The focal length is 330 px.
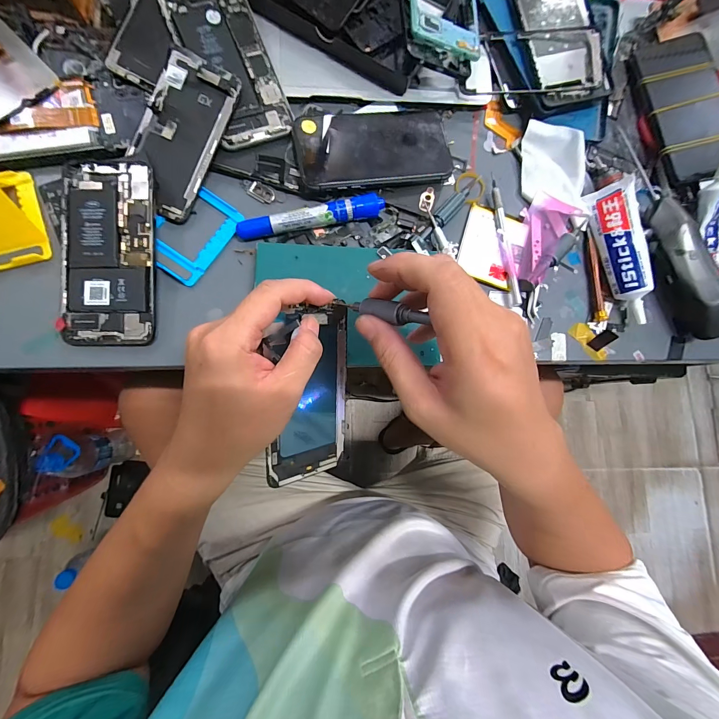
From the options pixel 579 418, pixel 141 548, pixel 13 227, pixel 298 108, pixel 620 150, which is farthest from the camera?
pixel 579 418

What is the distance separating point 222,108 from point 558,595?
521 millimetres

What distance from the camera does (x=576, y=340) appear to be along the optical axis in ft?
1.078

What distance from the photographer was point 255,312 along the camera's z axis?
207 millimetres

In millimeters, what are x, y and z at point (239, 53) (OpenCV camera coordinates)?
(-112, -283, 304)

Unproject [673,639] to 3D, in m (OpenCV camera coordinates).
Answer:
(0.226, 0.202, 0.236)

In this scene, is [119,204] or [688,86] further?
[688,86]

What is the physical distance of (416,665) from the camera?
0.723 ft

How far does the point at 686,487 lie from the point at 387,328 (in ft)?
4.803

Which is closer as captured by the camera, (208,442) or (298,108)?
(208,442)

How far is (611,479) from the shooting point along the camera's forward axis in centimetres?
108.4

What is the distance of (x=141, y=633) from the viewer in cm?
27.5

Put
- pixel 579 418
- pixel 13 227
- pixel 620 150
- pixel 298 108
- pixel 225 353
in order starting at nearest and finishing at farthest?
pixel 225 353 → pixel 13 227 → pixel 298 108 → pixel 620 150 → pixel 579 418

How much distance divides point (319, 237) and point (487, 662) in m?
0.354

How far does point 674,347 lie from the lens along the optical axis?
0.341 meters

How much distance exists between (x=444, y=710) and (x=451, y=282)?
0.798 feet

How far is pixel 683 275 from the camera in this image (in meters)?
0.321

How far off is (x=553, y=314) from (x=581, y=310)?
32mm

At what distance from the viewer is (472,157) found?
34.2 centimetres

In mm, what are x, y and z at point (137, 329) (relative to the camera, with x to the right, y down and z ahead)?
(-189, -25, 279)

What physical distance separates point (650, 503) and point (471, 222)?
4.206 ft

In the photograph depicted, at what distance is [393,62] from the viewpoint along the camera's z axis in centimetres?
33.5

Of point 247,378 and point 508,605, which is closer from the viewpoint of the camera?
point 247,378
